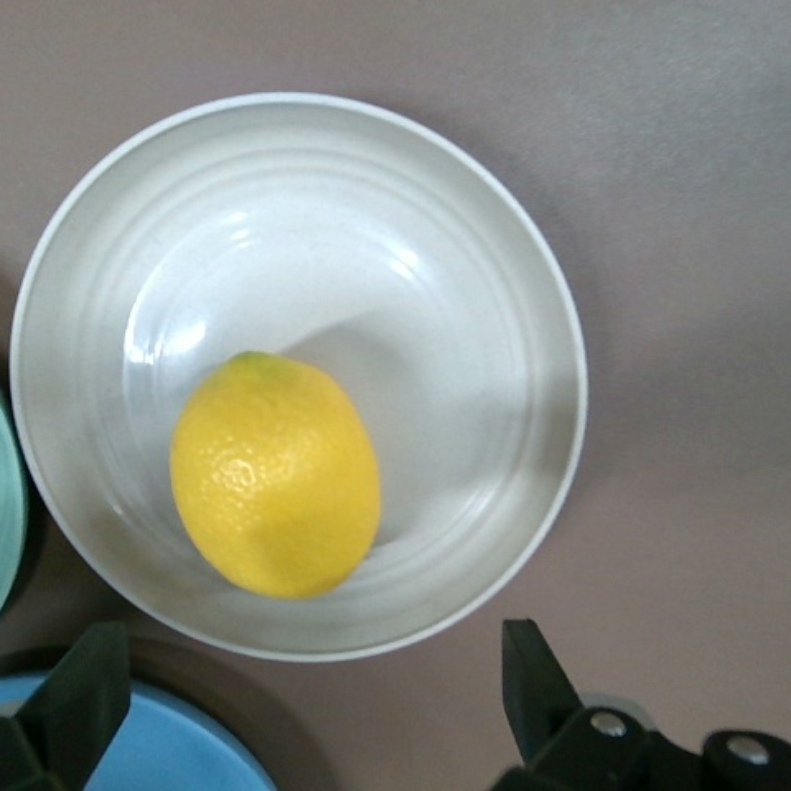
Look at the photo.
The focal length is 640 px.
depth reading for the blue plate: 10 inches.
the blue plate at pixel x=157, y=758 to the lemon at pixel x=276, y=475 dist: 7 inches.
